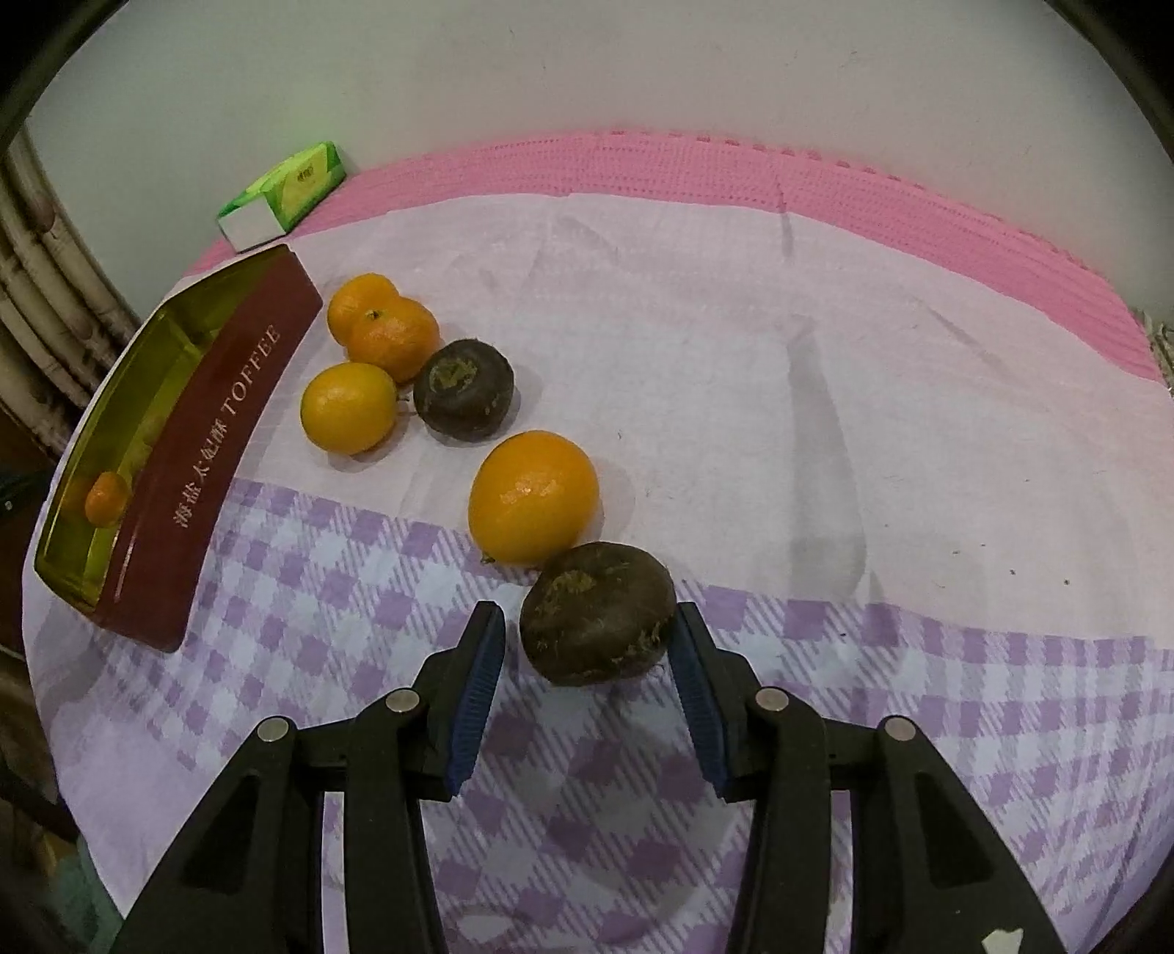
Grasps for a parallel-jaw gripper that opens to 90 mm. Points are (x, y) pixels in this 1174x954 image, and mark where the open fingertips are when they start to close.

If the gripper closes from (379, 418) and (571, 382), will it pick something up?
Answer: No

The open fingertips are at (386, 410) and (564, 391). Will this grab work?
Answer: No

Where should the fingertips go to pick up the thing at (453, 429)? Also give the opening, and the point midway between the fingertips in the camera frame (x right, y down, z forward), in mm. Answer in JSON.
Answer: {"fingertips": [[424, 471], [506, 342]], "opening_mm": 65, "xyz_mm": [-44, -37, 164]}

